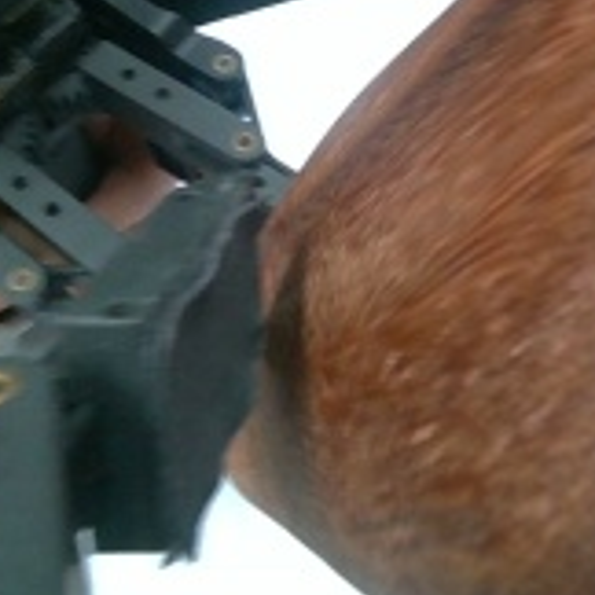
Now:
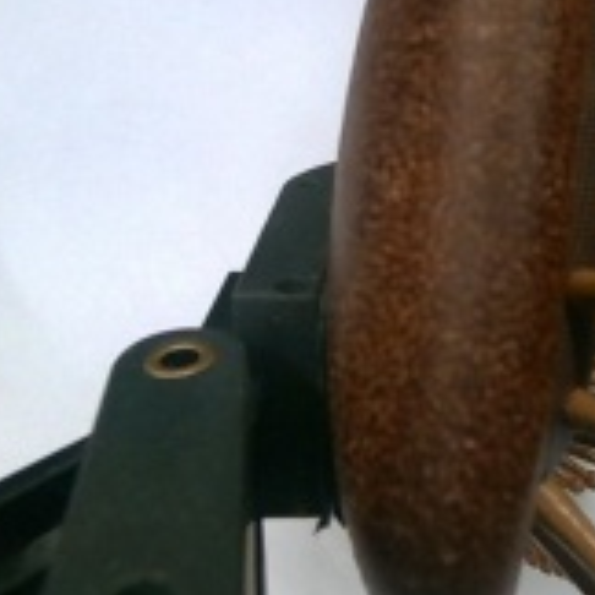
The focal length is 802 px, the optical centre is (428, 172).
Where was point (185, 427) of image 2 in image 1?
on the gripper
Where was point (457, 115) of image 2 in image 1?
moved
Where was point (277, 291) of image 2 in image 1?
on the gripper
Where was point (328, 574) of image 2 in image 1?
out of view
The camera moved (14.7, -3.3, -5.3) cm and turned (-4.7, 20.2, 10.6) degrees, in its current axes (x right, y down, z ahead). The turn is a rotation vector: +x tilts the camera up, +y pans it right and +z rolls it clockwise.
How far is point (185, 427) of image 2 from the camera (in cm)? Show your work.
In image 1: it moves with the camera, so can't triangulate
Estimated depth ≈ 6.2 cm
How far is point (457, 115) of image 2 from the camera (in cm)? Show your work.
In image 1: it moved, so can't triangulate
Estimated depth ≈ 6.0 cm
